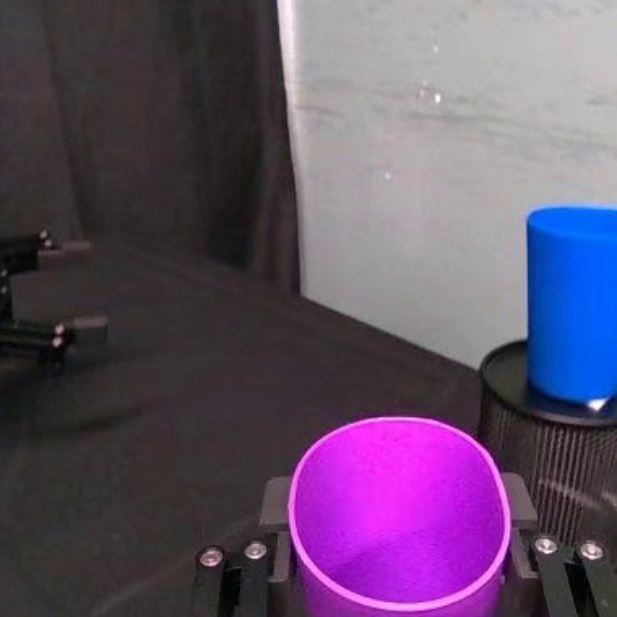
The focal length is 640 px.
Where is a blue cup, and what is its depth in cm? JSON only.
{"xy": [596, 257], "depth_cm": 26.7}
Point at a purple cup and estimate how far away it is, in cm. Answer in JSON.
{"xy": [398, 504], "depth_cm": 17.1}
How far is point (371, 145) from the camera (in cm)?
94.1
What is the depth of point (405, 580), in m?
0.18
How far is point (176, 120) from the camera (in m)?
0.92
